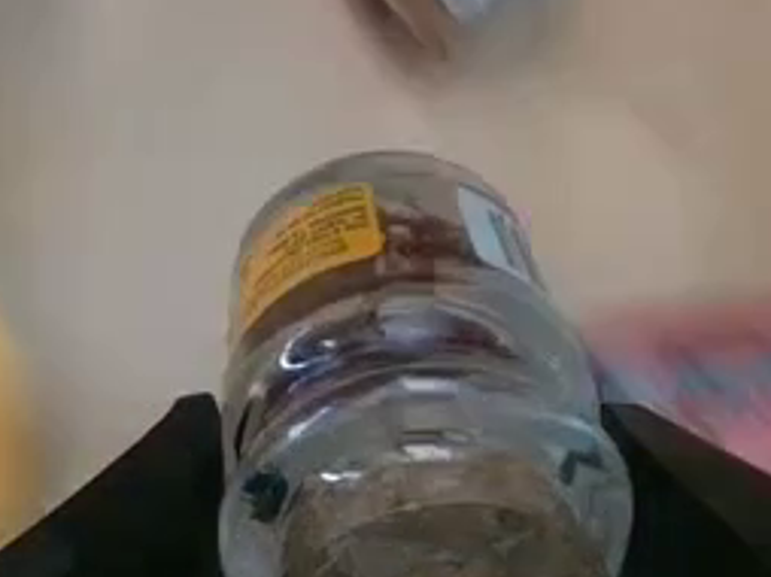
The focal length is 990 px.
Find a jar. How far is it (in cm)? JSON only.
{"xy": [426, 508], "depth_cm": 8.0}
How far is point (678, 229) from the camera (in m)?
0.304
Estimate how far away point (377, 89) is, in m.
0.304
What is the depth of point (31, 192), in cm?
28.1
